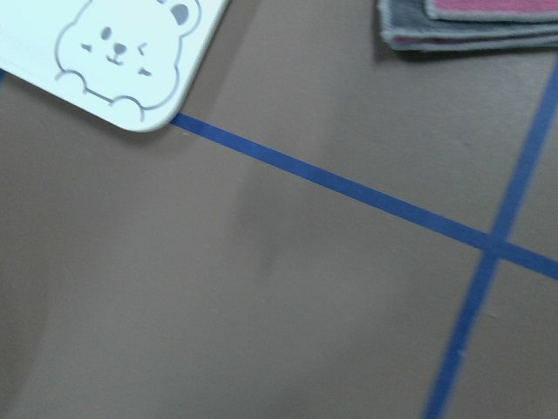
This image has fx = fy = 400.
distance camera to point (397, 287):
0.242 m
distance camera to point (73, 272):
0.299 m
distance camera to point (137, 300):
0.283 m
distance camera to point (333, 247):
0.254 m
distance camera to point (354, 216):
0.254 m
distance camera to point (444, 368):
0.231 m
